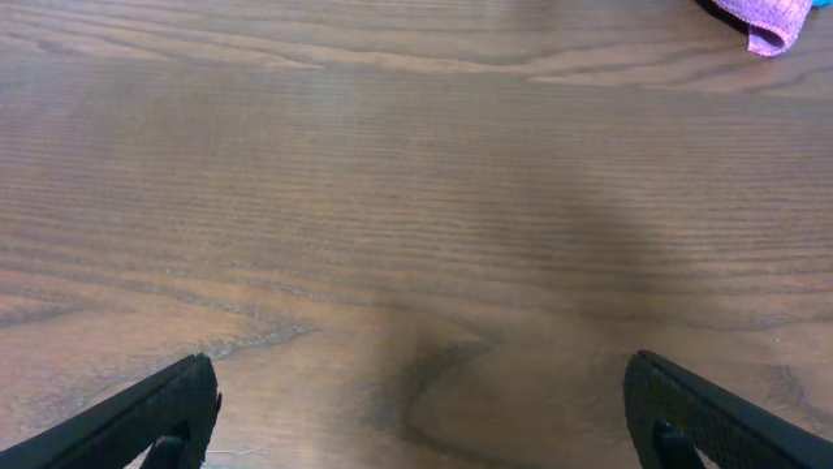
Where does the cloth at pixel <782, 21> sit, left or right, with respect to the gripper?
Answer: Looks like right.
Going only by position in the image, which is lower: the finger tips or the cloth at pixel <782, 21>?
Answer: In the image, the finger tips appear lower than the cloth at pixel <782, 21>.
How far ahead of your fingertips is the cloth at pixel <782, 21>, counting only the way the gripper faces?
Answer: 247 millimetres more.
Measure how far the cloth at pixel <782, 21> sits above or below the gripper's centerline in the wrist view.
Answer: It's 83 millimetres up.
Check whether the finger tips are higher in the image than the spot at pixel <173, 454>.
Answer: Yes.
